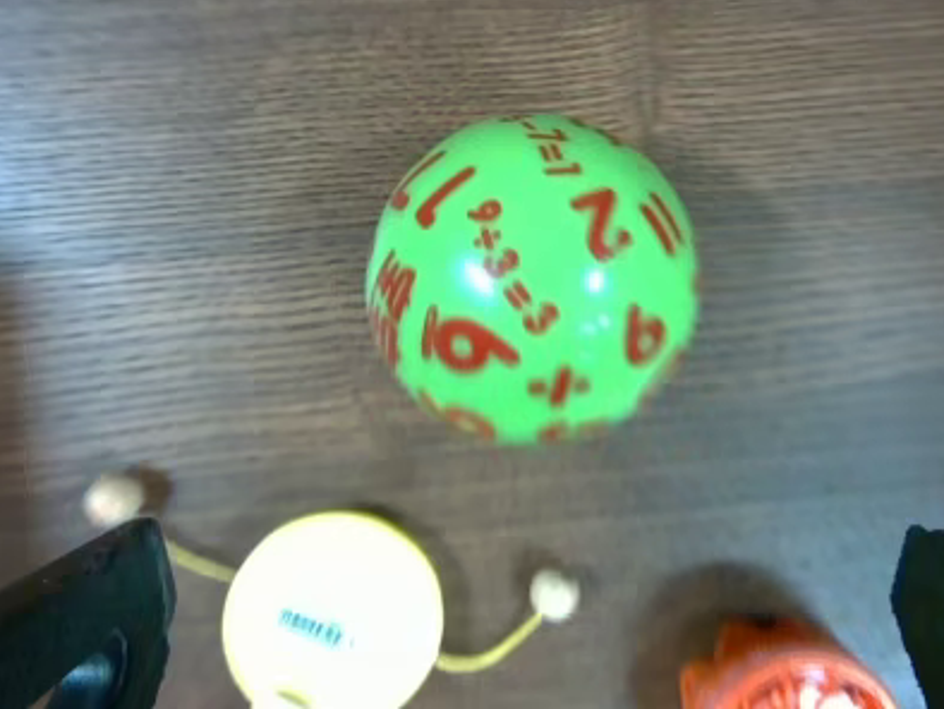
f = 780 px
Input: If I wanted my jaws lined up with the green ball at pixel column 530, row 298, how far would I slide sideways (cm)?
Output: 0.4 to the left
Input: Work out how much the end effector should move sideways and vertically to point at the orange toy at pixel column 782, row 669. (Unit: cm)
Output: 5.2 to the right, then 8.4 down
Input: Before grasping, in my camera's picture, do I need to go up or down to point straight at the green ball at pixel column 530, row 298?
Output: up
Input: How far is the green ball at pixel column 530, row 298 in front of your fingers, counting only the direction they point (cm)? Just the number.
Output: 4.1
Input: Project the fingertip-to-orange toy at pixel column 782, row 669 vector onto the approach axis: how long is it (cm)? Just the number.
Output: 5.2
